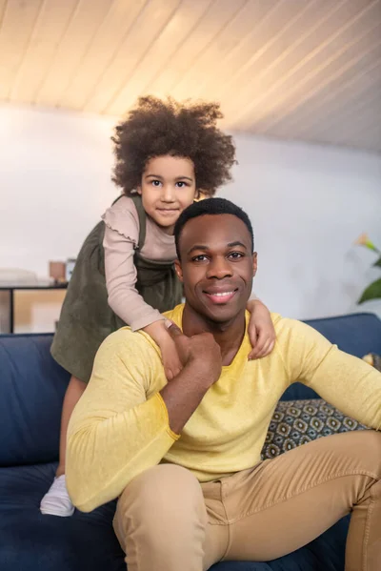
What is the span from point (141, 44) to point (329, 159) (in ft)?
7.96

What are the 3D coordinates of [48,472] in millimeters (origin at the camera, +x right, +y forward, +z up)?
(-462, 1956, -606)

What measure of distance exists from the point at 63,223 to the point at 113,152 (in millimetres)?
2441

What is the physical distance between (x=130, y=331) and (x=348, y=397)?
537 mm

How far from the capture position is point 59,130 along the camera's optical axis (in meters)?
4.31

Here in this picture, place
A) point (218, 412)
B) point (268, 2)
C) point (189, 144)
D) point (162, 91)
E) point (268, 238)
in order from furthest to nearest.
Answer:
point (268, 238), point (162, 91), point (268, 2), point (189, 144), point (218, 412)

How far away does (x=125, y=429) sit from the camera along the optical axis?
112 centimetres

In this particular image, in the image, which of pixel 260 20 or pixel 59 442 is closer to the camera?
pixel 59 442

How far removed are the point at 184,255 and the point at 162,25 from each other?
2278 mm

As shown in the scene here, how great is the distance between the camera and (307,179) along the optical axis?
529 cm

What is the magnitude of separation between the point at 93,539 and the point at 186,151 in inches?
44.8

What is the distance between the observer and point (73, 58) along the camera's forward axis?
11.9 ft

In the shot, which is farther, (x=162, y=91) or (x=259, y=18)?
(x=162, y=91)

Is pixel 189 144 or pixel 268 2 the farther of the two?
pixel 268 2

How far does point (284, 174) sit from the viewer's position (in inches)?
204

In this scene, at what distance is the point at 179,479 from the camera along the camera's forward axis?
1.14 metres

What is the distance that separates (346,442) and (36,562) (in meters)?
0.76

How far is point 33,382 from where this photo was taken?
203cm

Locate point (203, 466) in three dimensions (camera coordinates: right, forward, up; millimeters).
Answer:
(31, 1445, -434)

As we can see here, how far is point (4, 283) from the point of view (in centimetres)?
382

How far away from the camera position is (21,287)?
3.80 m

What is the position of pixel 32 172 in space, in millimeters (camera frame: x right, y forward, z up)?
(-1105, 4227, 794)

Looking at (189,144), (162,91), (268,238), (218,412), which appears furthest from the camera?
(268,238)
